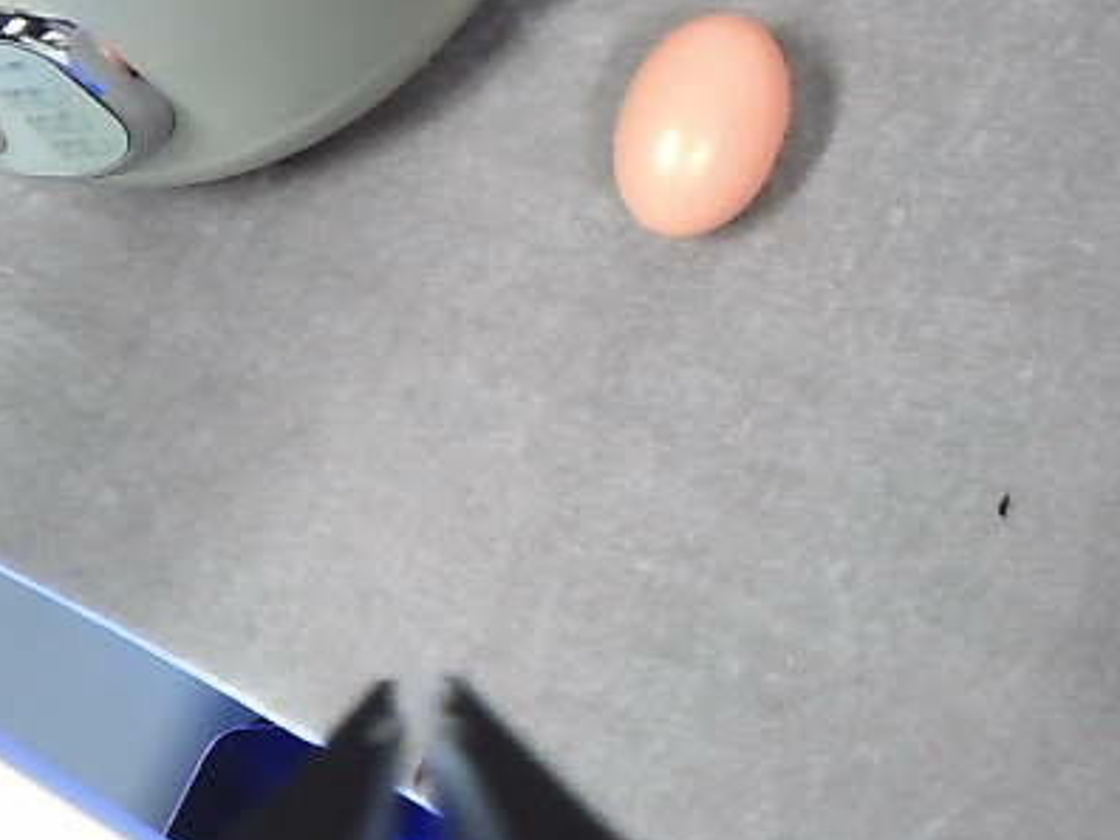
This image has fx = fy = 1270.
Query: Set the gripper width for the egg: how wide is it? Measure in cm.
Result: about 4.1 cm
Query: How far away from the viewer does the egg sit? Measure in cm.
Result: about 32.2 cm
